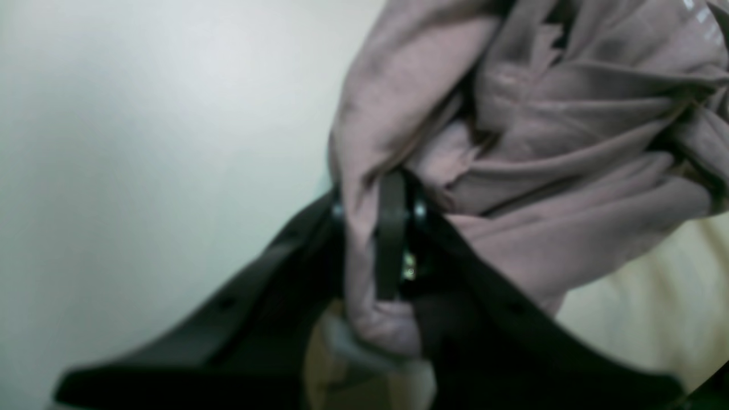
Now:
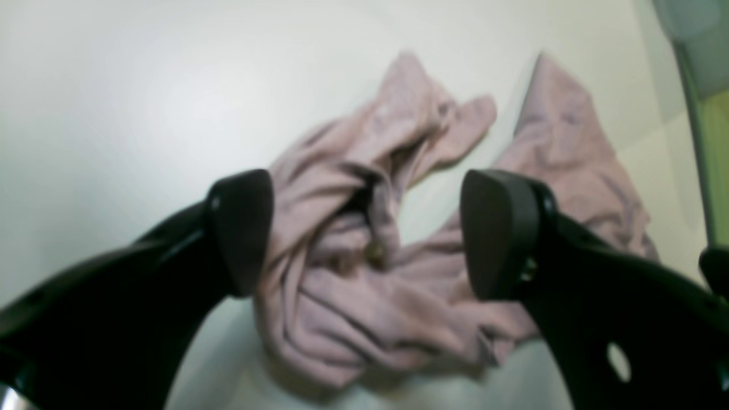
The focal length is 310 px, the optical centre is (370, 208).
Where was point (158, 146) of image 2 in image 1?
out of view
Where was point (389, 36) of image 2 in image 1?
out of view
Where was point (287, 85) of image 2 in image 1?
out of view
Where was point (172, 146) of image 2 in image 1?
out of view
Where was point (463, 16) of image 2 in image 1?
out of view
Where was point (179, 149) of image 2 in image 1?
out of view
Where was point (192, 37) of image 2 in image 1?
out of view
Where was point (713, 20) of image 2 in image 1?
out of view
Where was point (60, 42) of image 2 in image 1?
out of view
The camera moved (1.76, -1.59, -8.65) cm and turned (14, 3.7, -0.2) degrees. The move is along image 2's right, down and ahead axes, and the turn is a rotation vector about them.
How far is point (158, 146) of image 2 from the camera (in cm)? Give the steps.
In image 1: out of view, so can't triangulate
Estimated depth ≈ 18.8 cm
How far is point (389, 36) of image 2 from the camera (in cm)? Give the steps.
In image 1: out of view, so can't triangulate
Estimated depth ≈ 26.5 cm
